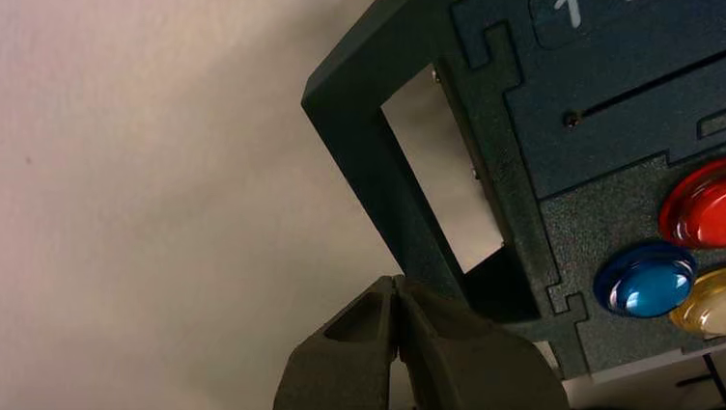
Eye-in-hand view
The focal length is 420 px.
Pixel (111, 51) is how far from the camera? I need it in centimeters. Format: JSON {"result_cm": 18.6}
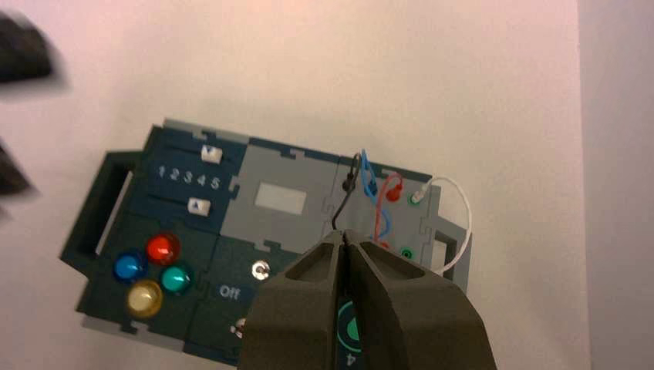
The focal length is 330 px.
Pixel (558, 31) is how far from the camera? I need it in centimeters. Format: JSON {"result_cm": 48.8}
